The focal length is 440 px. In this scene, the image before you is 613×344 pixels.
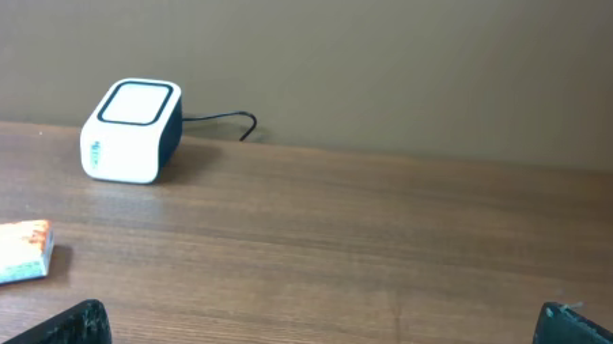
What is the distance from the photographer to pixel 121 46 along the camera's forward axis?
0.604 meters

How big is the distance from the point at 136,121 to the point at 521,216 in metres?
0.454

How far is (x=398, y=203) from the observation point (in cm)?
51.2

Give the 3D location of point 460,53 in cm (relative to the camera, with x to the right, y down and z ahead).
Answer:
(20.5, -15.7, 57.4)

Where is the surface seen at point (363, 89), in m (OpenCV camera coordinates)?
(0.080, -0.115, 0.606)

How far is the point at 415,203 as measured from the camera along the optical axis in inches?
20.24

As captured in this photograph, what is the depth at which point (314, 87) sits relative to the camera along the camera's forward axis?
61.0 centimetres

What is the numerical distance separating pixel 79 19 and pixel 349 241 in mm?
466

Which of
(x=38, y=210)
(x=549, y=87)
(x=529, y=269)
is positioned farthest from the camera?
(x=549, y=87)

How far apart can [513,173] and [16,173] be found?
628mm

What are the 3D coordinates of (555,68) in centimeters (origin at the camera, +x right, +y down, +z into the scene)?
(33.5, -13.9, 57.4)

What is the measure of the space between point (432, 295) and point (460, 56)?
0.342 meters

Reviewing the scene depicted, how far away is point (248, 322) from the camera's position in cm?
33.8

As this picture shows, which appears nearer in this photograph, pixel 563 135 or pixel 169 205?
pixel 169 205

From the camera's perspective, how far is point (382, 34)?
0.571 m

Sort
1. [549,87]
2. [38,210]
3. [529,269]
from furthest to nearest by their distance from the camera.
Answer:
1. [549,87]
2. [38,210]
3. [529,269]

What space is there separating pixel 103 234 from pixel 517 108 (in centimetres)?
53.8

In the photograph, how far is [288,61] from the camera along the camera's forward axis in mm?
597

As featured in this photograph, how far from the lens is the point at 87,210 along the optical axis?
0.458 meters

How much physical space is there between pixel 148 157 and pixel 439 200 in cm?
33.9

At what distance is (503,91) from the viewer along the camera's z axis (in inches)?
23.35

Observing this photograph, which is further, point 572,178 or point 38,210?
point 572,178

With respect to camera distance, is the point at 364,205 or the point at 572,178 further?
the point at 572,178
